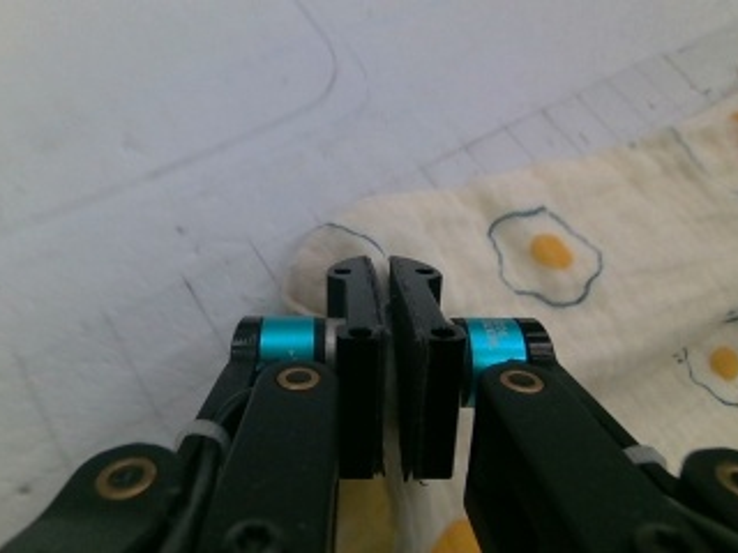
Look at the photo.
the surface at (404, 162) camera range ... 155 millimetres
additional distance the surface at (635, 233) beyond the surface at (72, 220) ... 47 millimetres
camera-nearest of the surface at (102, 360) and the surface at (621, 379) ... the surface at (102, 360)
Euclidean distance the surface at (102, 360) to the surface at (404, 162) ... 101 millimetres
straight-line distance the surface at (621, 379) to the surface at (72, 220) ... 143 millimetres
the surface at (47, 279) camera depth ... 110 millimetres
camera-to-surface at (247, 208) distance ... 133 millimetres
